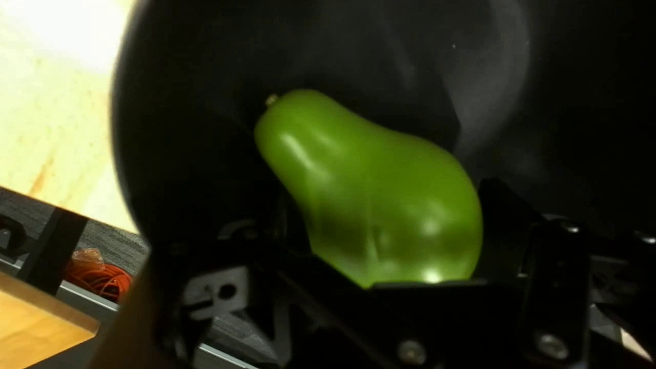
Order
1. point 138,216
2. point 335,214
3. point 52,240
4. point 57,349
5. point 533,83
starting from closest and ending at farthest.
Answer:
point 138,216 < point 335,214 < point 533,83 < point 57,349 < point 52,240

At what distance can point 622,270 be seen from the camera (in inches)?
4.15

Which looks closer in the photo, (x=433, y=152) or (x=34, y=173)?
(x=433, y=152)

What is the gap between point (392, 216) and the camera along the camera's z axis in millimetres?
120

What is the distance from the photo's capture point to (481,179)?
0.15m

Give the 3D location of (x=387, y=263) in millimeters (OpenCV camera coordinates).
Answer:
(19, 25, 123)

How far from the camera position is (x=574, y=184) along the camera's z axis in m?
0.15

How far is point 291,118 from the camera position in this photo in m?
0.13

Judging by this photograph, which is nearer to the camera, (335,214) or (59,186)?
(335,214)

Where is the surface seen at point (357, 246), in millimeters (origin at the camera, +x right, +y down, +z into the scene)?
(9, 20, 124)

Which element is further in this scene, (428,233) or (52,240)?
(52,240)

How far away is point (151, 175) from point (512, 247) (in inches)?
4.55

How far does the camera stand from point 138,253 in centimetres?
142.4

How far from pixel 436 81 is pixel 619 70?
2.33 inches

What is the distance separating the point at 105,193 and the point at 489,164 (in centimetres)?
16.9

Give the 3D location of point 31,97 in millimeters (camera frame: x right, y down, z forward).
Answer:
(-106, -32, 134)

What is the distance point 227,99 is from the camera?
126 mm

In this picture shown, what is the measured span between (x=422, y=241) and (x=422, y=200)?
0.01 metres

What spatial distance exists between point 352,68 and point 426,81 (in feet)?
0.10

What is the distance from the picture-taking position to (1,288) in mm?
422

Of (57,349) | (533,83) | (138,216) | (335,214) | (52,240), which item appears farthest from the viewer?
(52,240)

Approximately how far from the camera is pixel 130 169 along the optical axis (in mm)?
96

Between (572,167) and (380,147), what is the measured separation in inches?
3.17
